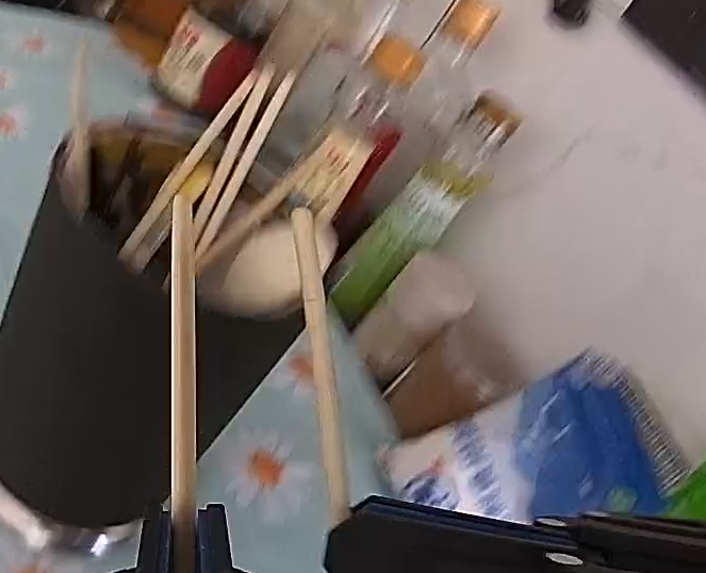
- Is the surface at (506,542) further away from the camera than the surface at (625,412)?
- no
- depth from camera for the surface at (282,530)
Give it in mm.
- 343 mm
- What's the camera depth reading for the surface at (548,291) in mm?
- 455 mm
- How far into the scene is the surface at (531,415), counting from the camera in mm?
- 396 mm
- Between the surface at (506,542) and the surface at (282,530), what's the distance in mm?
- 248 mm
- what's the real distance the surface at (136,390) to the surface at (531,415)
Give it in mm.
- 270 mm
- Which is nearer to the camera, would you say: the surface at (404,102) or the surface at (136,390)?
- the surface at (136,390)
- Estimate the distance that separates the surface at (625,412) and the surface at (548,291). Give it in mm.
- 107 mm
